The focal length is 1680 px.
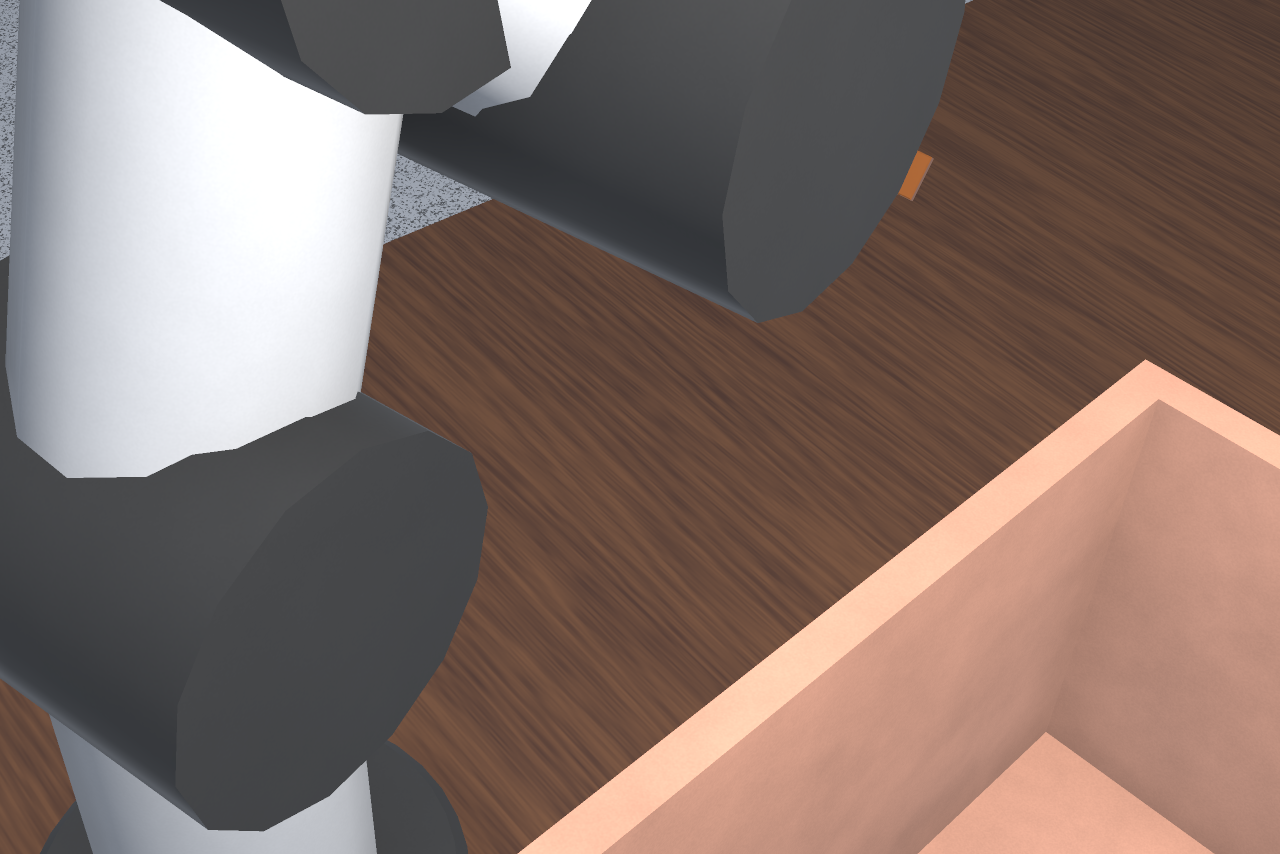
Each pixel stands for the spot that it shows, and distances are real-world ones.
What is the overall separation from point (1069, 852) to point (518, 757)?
199 mm

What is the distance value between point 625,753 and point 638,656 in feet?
0.151

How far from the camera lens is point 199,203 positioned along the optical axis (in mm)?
338

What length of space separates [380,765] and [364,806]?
0.221ft

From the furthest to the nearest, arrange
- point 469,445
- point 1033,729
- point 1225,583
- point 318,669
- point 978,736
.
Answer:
point 469,445
point 1033,729
point 978,736
point 1225,583
point 318,669

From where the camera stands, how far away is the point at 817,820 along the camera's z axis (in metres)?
0.489

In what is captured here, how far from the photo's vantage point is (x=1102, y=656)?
587 mm

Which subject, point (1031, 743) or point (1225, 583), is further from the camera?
point (1031, 743)

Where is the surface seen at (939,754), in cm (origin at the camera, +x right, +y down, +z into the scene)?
(9.7, 10.6, 54.3)

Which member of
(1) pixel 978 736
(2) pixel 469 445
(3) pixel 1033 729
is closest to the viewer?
(1) pixel 978 736

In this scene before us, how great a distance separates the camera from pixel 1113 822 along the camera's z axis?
60.0cm

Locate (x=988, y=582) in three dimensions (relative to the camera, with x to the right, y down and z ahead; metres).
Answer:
(0.101, 0.045, 0.489)

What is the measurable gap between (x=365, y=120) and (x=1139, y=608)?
0.334m

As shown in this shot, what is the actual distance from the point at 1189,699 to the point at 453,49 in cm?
36.1

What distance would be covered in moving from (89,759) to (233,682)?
0.087m

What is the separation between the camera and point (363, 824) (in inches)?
19.71

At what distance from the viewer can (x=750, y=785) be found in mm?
435

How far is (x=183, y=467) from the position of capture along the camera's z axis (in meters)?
0.366

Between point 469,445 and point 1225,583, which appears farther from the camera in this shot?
point 469,445

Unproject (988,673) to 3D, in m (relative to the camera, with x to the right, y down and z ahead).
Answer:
(0.111, 0.079, 0.536)

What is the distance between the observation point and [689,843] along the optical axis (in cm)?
42.5

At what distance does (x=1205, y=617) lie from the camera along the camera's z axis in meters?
0.543

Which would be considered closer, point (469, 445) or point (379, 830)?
point (379, 830)
